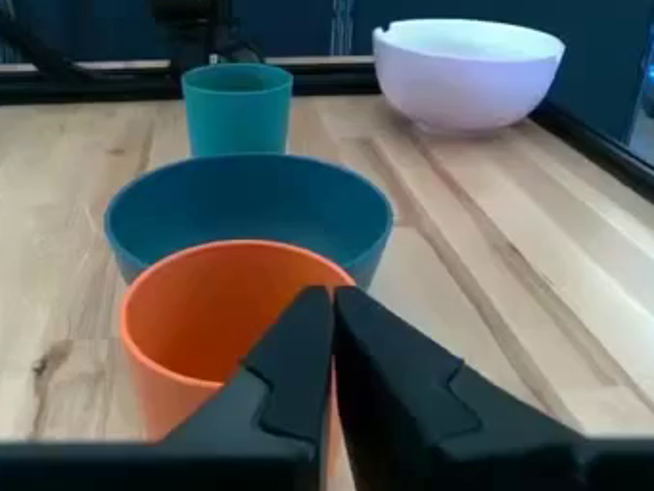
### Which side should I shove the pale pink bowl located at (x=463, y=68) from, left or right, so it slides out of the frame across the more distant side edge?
Right

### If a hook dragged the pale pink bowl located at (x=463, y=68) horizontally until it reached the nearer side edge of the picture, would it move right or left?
Right

